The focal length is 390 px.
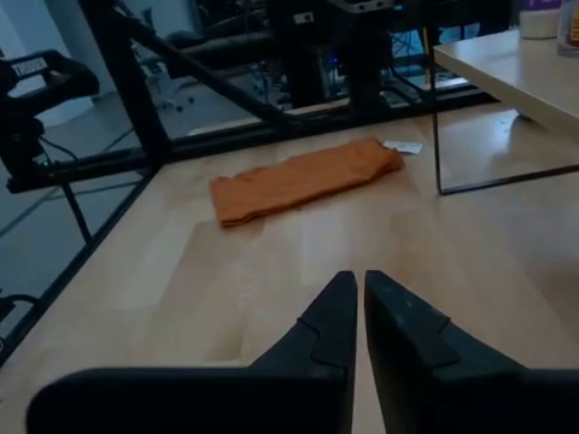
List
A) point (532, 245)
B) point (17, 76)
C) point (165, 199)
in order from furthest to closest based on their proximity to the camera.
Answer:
1. point (17, 76)
2. point (165, 199)
3. point (532, 245)

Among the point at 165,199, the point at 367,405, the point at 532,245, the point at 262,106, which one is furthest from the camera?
the point at 262,106

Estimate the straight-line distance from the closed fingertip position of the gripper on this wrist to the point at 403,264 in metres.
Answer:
0.231

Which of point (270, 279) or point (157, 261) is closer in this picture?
point (270, 279)

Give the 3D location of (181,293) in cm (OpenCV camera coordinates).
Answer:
(-9.7, 7.0, 36.3)

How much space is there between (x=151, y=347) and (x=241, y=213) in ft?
0.584

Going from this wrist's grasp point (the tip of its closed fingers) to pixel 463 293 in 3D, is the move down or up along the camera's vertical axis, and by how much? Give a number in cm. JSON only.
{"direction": "down", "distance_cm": 3.8}

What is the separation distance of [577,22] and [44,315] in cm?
48.2

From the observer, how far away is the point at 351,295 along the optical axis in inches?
3.36

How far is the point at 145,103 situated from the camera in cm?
65.3

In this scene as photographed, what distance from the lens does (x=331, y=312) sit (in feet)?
0.248

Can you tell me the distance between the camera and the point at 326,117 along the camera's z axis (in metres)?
0.658

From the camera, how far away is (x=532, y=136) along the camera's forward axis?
47.2 centimetres

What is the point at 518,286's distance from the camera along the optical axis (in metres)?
0.274

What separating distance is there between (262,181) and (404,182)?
0.180 m

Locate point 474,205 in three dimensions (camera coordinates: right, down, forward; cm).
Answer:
(18.4, -1.1, 37.3)

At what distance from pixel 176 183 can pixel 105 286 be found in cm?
23.4

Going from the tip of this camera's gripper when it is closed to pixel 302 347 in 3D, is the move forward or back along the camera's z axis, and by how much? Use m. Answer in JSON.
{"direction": "back", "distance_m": 0.045}

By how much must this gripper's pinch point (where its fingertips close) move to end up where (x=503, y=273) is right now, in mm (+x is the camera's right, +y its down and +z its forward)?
(146, 24, 181)

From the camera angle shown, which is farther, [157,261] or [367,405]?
[157,261]

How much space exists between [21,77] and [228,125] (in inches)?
15.26

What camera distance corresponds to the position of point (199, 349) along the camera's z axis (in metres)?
0.299

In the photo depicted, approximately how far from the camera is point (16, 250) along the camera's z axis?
1.715 feet

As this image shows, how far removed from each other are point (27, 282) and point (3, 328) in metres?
0.106

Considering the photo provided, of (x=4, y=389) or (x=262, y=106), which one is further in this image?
(x=262, y=106)

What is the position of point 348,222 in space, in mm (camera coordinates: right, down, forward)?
(61, 6, 400)

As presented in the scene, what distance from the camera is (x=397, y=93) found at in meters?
0.654
